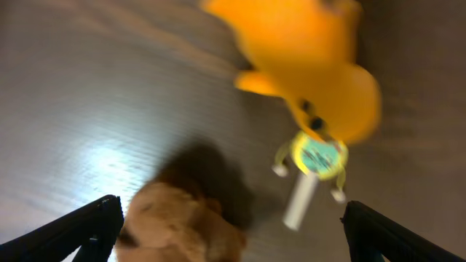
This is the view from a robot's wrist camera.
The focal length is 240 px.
### A vertical line sweeps across the photo from right to left. Which does it reach last, the yellow mouse-face toy @ column 295, row 35 or the furry orange-brown plush animal @ column 177, row 230?
the furry orange-brown plush animal

### If the furry orange-brown plush animal @ column 177, row 230 had been mistakenly moved to exactly where the yellow mouse-face toy @ column 295, row 35 is, which way would it need to go back in the image, right or left?
left

